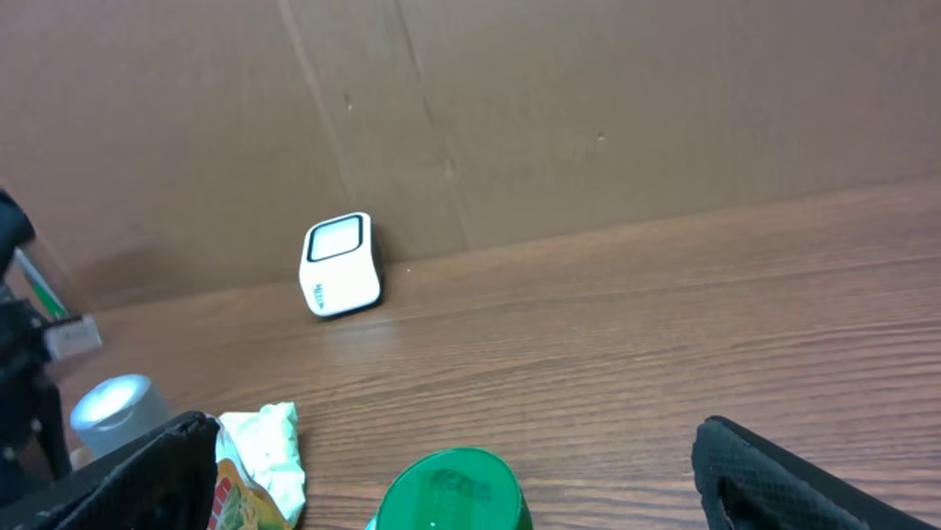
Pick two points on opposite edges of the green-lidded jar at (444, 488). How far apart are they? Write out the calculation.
Physical span ≈ 6.2 cm
Edge pixels: (388, 488), (521, 488)
Span in the image = 521 - 388 = 133 px
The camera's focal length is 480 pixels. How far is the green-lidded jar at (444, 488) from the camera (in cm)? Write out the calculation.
Depth = focal length · physical span / span in the image = 480 · 6.2 / 133 = 22.4 cm
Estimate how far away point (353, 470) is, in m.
0.350
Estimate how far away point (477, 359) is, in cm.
43.1
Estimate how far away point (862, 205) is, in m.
0.497
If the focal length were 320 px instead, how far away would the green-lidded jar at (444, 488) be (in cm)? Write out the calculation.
Depth = focal length · physical span / span in the image = 320 · 6.2 / 133 = 14.9 cm
